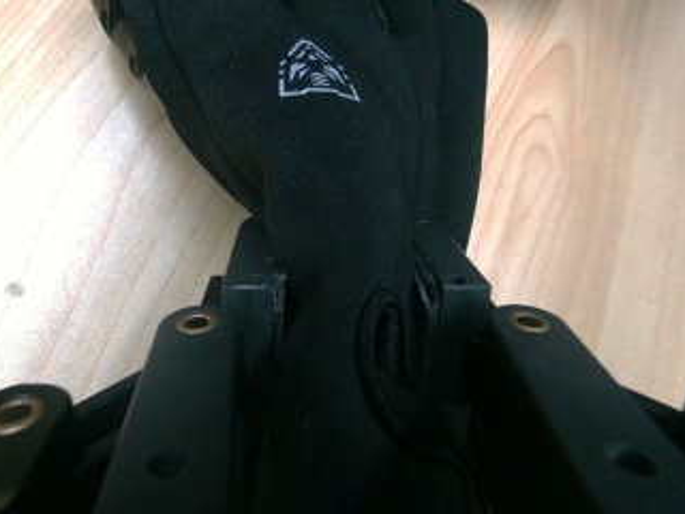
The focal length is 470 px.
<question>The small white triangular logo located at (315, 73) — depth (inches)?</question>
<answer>approx. 3.7 in</answer>
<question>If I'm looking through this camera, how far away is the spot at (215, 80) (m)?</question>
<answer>approx. 0.093 m</answer>
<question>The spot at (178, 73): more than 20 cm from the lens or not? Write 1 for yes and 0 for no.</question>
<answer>0</answer>
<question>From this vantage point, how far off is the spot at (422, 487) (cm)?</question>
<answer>approx. 8.0 cm</answer>
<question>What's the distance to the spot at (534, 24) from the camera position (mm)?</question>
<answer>approx. 187 mm</answer>
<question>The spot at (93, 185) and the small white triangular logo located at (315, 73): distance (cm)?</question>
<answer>approx. 7.0 cm</answer>
